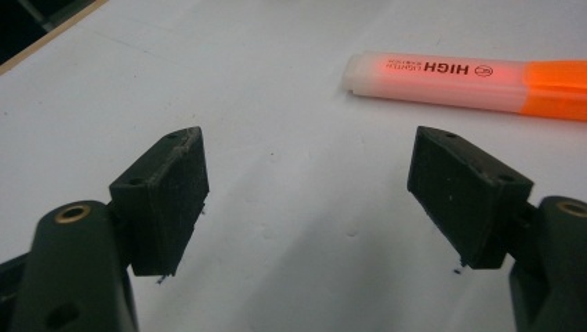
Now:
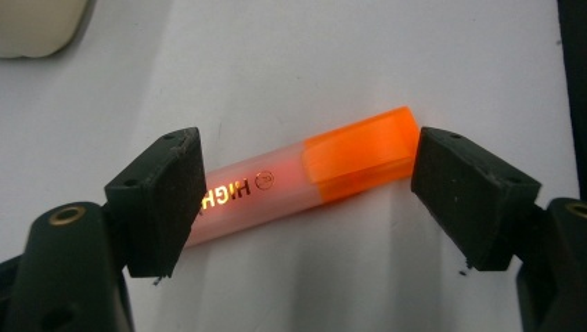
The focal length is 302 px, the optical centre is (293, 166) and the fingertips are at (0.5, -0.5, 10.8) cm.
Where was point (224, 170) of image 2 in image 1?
[451, 58]
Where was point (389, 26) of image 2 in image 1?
out of view
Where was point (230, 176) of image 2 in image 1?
[455, 60]
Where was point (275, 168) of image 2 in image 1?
[495, 67]
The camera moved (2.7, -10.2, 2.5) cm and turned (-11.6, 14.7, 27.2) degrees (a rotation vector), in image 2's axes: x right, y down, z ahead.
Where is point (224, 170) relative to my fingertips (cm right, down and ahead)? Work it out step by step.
In image 1: (451, 58)
Lens distortion: small
Without the rotation = (451, 58) rotated by (11.6, -14.7, -27.2) degrees = (296, -51)
Shift in y = -51 − 170 = -221 px
Pixels from centre = -51 − 166 = -217 px
Depth = (focal length × move down − pixels from centre × move ahead) ÷ shift = (302 × (-10.2) − (-217) × 2.5) ÷ (-221) = (-3080.4 − (-542.5)) ÷ (-221) = -2537.9 ÷ (-221) = 11.5 cm
Right of the camera = (x − centre x) × depth ÷ focal length = (224 − 293) × 11.5 ÷ 302 = -2.6 cm
Down from the camera = (y − centre y) × depth ÷ focal length = (170 − 166) × 11.5 ÷ 302 = 0.2 cm
From the fingertips = (right, down, depth) − fingertips = (-2.6, 0.2, 11.5) − (0.5, -0.5, 10.8) = (-3.1, 0.7, 0.7) cm
If I closed now, would that point be between the fingertips? maybe
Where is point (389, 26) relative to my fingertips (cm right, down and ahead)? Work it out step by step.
In image 1: out of view, so can't triangulate
Depth by eye ≈ 13.1 cm
Right of the camera = (x − centre x) × depth ÷ focal length = (389 − 293) × 13.1 ÷ 302 = 4.2 cm
Down from the camera = (y − centre y) × depth ÷ focal length = (26 − 166) × 13.1 ÷ 302 = -6.1 cm
From the fingertips = (right, down, depth) − fingertips = (4.2, -6.1, 13.1) − (0.5, -0.5, 10.8) = (3.7, -5.6, 2.3) cm
If I closed now, would that point be between the fingertips? no
